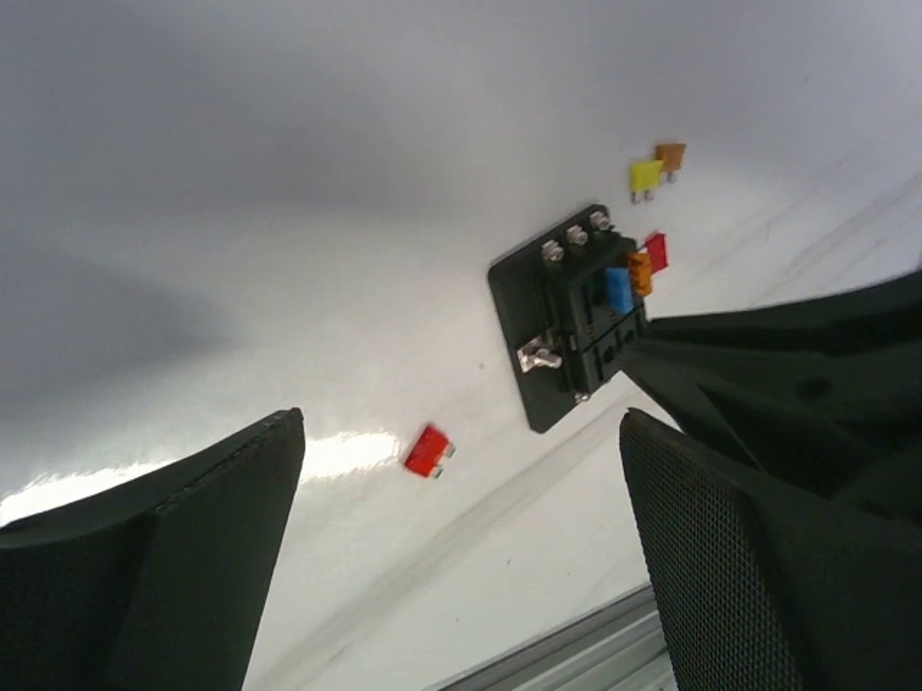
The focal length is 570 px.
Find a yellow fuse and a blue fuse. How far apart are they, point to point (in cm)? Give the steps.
Yellow fuse: at (644, 172), depth ~ 26.2 cm
Blue fuse: at (620, 291), depth ~ 23.4 cm
Offset in the image plane ~ 6.2 cm
Depth offset = 26.2 - 23.4 = 2.8 cm
Distance = sqrt(offset in the image plane**2 + depth offset**2) = sqrt(6.2**2 + 2.8**2) = 6.8 cm
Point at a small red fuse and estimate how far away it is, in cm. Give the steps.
Position in the image: (434, 446)
Edges: (418, 474), (443, 433)
Apparent size = sqrt((443 - 418)**2 + (474 - 433)**2) = 48 px
Actual size ~ 1.9 cm
Distance from the camera = focal length * actual size / apparent size = 570 * 1.9 / 48 = 22.6 cm
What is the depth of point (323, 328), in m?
0.187
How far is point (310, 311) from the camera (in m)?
0.183
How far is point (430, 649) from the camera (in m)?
0.262
